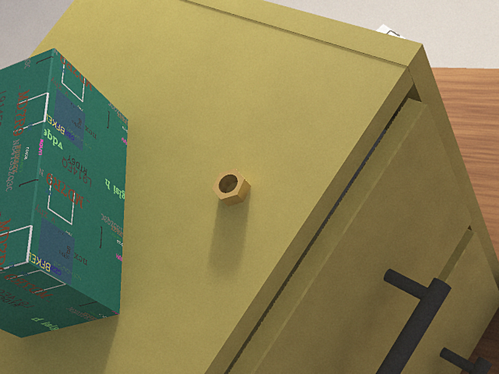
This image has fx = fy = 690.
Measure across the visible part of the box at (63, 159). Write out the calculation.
True span ≈ 14.3 cm
Edges: (63, 57), (63, 327)
Span in the image = 327 - 57 = 270 px
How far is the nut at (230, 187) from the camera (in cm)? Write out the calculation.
True span ≈ 1.6 cm
Edges: (219, 197), (243, 177)
Span in the image = √((243 - 219)² + (197 - 177)²) = 31 px
Distance from the camera = focal length · true span / span in the image = 690 · 1.6 / 31 = 35.6 cm
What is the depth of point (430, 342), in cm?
49.7
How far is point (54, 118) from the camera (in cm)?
34.6
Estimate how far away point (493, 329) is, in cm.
60.3
